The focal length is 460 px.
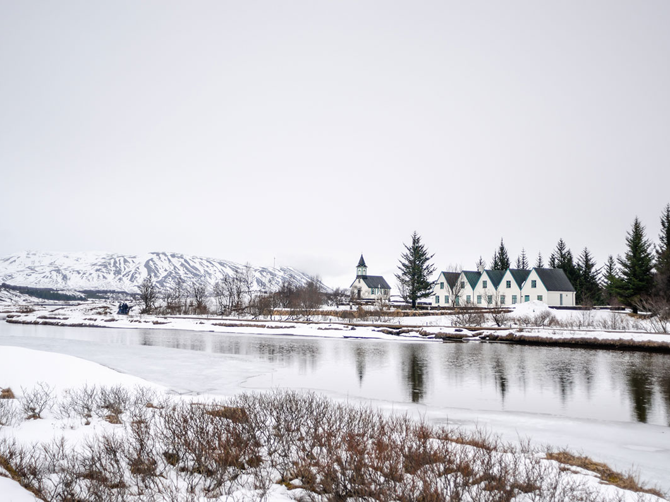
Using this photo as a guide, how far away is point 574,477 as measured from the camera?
795 cm

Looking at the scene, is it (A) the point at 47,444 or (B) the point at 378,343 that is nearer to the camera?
(A) the point at 47,444

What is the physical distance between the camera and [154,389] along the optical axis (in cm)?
1687

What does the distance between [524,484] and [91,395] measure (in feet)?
39.3

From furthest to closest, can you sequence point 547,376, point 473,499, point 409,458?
point 547,376 → point 409,458 → point 473,499

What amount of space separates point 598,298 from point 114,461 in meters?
86.2

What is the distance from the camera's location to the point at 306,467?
7.65m

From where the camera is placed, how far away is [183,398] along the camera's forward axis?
50.4 feet

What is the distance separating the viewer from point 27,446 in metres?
9.27

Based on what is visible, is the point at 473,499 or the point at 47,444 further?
the point at 47,444

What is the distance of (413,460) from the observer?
7.79 m

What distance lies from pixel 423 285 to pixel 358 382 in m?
60.3

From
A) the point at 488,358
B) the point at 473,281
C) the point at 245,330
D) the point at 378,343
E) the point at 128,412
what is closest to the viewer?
the point at 128,412

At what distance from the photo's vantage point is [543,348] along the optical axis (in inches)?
1369

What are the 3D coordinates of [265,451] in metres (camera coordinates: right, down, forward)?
(-1.32, 3.84, 8.85)

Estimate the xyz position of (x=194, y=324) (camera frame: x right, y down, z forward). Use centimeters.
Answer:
(-1833, 965, 6078)

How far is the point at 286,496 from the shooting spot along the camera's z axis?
7.06m

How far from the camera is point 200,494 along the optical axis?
7.02 metres

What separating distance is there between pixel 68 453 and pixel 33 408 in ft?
15.1

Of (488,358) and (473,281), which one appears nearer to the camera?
(488,358)

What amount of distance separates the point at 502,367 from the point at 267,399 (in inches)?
677

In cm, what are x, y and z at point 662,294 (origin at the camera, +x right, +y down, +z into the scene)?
(3512, 471, 4938)

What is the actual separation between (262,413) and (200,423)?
148 cm
